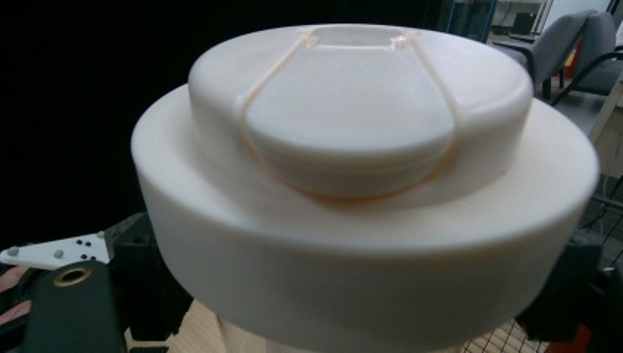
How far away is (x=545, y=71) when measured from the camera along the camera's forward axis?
10.167 feet

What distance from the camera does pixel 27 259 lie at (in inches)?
8.86

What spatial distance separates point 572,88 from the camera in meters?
3.040

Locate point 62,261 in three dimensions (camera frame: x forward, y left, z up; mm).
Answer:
(239, 187, -63)

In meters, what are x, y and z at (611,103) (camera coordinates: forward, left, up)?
(1.212, -1.154, 0.282)

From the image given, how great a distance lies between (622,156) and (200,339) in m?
1.595

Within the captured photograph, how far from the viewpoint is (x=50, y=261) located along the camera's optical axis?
0.765 ft

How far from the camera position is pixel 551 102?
323.8cm

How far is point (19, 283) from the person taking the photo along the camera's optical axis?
24.2cm

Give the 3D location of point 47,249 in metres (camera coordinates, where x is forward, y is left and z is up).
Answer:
(0.244, 0.202, -0.055)

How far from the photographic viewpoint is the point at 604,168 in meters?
1.269

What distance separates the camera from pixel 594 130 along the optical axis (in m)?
1.274

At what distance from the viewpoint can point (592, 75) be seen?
2871 millimetres
